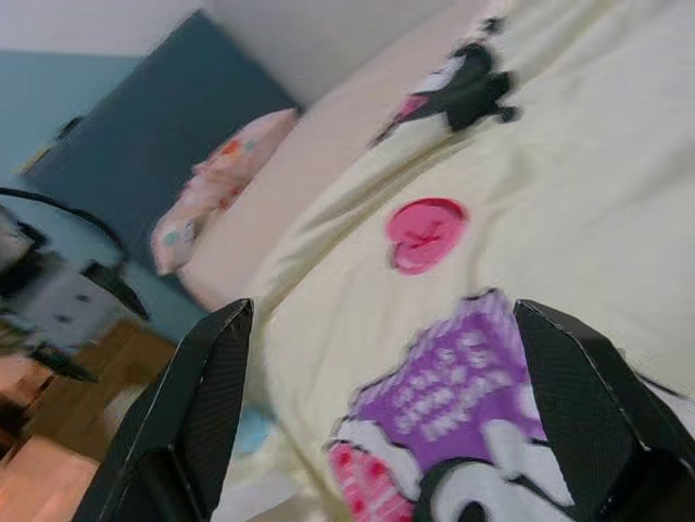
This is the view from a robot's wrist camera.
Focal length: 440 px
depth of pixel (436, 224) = 36 cm
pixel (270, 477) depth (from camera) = 32 cm
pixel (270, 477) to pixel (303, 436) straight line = 4 cm
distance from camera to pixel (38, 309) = 29 cm
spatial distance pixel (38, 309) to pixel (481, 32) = 47 cm
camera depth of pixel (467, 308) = 28 cm
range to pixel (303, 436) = 35 cm
